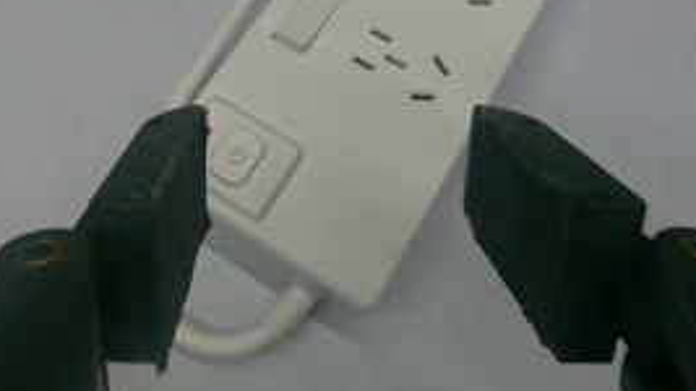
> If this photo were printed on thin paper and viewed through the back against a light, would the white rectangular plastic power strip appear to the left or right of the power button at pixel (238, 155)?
Left.
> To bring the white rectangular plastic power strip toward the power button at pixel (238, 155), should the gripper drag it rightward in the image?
No.
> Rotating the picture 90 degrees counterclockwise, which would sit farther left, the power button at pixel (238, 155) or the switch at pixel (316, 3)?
The switch.
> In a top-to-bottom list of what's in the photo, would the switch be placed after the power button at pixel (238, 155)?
No.
